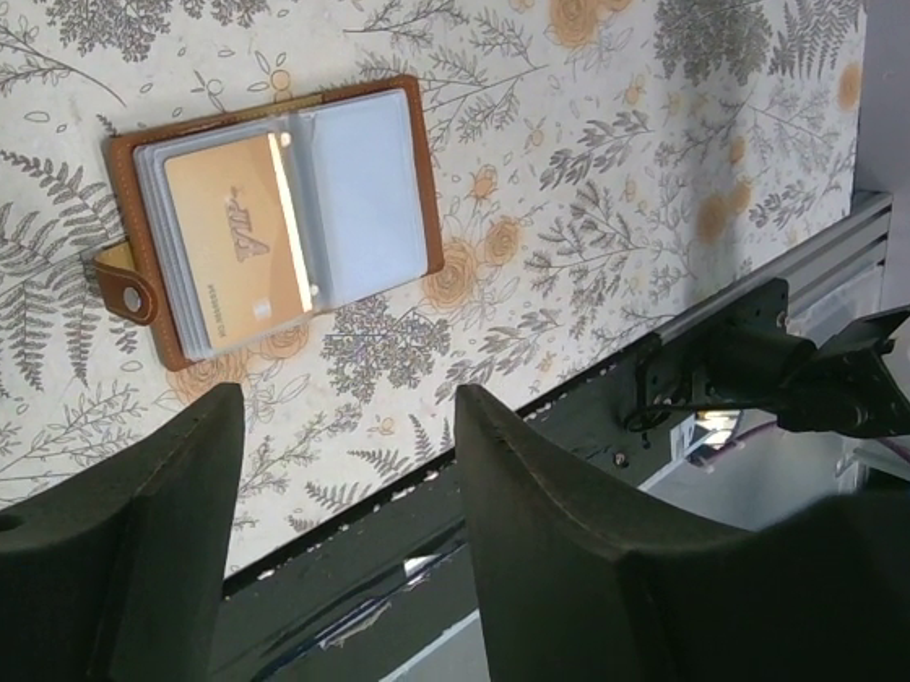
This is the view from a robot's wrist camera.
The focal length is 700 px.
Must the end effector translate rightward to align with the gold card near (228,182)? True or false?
false
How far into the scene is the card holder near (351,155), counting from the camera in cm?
approximately 32.9 cm
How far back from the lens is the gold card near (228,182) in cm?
approximately 29.6 cm
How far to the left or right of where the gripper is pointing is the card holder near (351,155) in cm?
0.3 cm to the left
